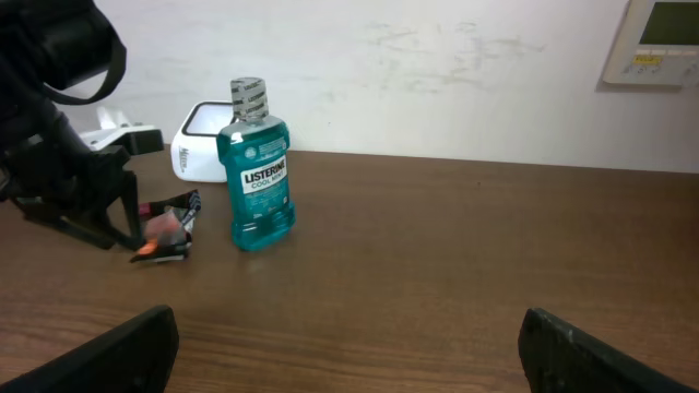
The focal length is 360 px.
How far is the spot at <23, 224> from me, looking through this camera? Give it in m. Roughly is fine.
~0.42 m
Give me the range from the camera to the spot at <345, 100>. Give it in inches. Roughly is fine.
~23 in
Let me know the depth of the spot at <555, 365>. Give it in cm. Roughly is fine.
~8 cm
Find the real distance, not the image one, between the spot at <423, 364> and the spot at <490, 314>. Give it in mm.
~85 mm
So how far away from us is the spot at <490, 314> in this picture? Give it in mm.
~314 mm
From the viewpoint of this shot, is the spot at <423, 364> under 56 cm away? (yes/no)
yes
